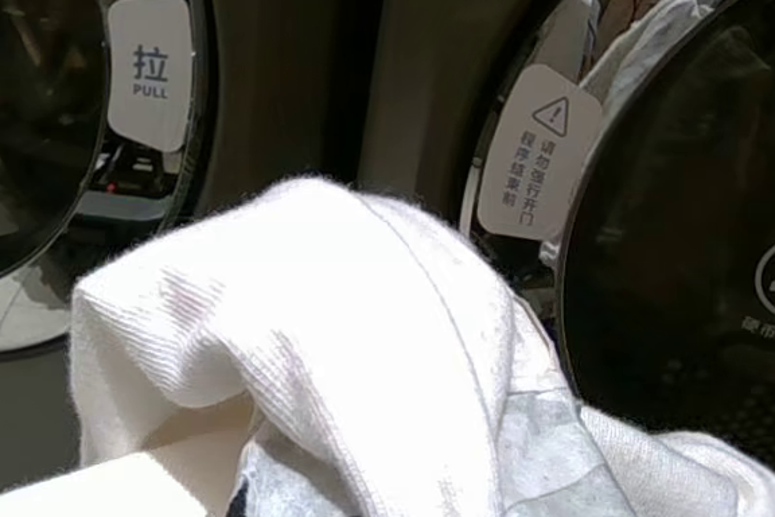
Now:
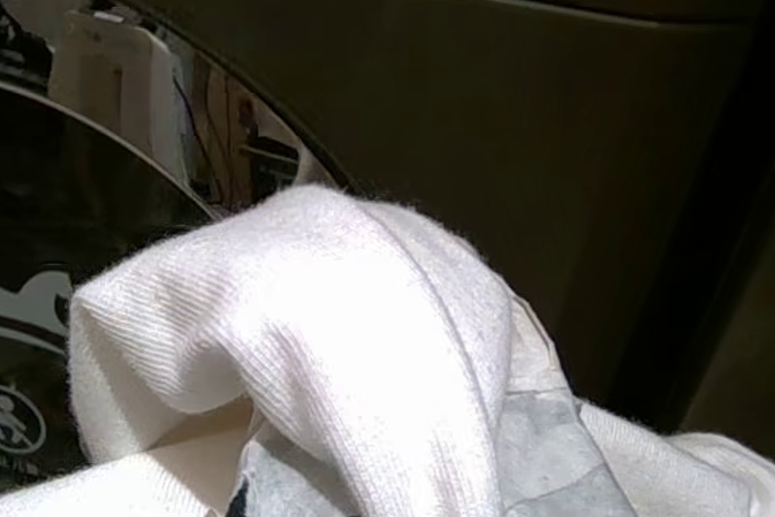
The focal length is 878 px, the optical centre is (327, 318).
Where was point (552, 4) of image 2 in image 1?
out of view
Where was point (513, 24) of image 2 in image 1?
out of view
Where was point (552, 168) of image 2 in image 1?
out of view
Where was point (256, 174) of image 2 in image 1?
out of view
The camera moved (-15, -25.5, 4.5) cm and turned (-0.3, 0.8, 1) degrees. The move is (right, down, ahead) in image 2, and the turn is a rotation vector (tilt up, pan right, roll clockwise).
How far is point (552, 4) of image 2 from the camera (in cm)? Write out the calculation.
In image 1: out of view, so can't triangulate
Estimated depth ≈ 32.8 cm
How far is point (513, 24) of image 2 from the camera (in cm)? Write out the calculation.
In image 1: out of view, so can't triangulate
Estimated depth ≈ 33.4 cm
